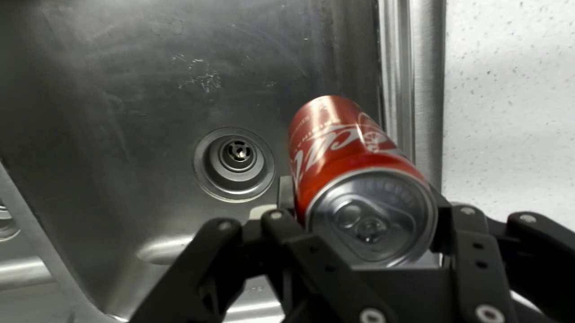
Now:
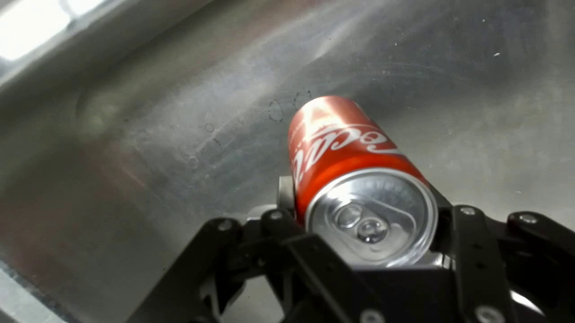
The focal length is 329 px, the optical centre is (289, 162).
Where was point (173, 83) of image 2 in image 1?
out of view
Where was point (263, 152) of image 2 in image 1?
[144, 44]
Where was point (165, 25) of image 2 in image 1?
out of view
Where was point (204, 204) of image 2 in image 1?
[92, 70]
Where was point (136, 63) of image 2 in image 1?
out of view
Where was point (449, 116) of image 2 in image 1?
[276, 62]
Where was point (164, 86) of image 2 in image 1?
out of view
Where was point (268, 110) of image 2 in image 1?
[154, 13]
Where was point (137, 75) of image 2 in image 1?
out of view
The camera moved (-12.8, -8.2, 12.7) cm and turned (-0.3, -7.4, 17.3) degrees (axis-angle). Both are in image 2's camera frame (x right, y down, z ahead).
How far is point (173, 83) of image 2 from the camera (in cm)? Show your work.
Same point in image 1: out of view, so can't triangulate
Depth ≈ 24.5 cm
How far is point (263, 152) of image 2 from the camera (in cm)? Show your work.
Same point in image 1: (144, 44)
Lens distortion: small
With the camera's turn undone = (144, 44) rotated by (0.3, 7.4, -17.3) degrees = (165, 88)
Disparity in x = 165 − 263 = -98 px
Pixels from centre = 165 − 289 = -124 px
Depth = (focal length × move right − pixels from centre × move ahead) ÷ disparity = (329 × (-12.8) − (-124) × 12.7) ÷ (-98) = (-4211.2 − (-1574.8)) ÷ (-98) = -2636.4 ÷ (-98) = 26.9 cm
